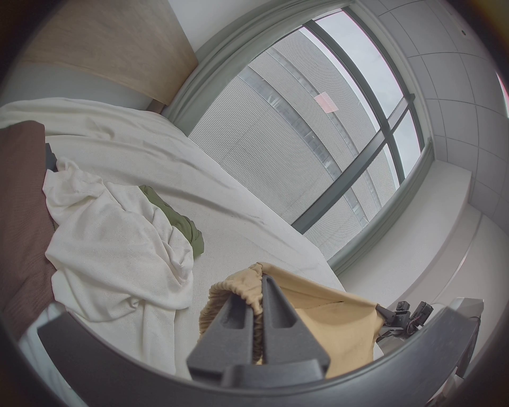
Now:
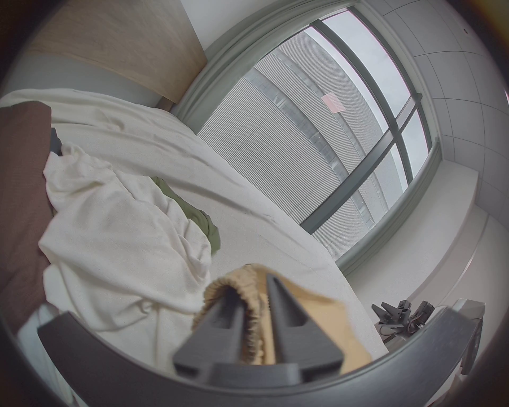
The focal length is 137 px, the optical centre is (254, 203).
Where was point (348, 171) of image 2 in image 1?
[341, 169]
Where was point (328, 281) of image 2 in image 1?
[317, 280]
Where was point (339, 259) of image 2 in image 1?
[332, 258]
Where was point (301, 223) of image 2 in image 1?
[293, 223]
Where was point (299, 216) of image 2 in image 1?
[292, 215]
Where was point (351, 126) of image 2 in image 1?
[343, 127]
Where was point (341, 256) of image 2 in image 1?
[334, 255]
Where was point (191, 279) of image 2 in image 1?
[173, 281]
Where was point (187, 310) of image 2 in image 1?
[169, 307]
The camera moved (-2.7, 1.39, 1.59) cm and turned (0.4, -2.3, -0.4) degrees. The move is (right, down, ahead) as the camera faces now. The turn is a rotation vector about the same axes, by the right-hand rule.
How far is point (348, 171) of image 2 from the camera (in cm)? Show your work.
Same point in image 1: (341, 169)
Lens distortion: too large to triangulate
Estimated depth ≈ 125.9 cm
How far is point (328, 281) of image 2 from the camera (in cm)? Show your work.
Same point in image 1: (317, 280)
Lens distortion: too large to triangulate
Estimated depth ≈ 56.5 cm
